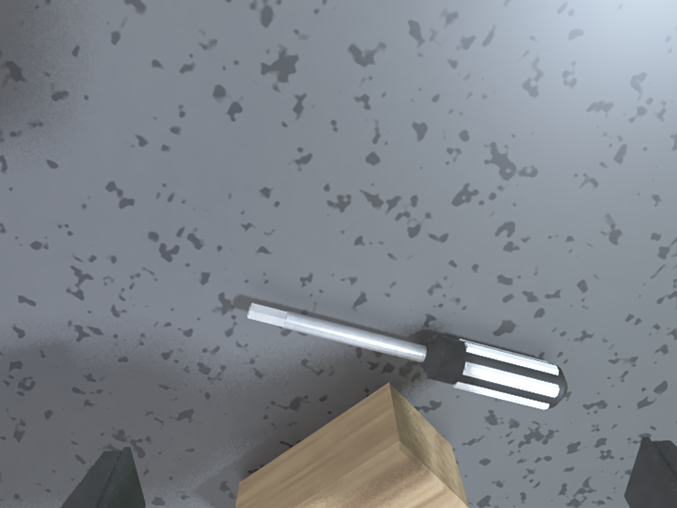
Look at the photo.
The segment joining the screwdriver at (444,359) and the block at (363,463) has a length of 1.4 inches.
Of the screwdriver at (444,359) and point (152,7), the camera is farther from the screwdriver at (444,359).
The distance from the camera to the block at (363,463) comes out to 5.8 inches.
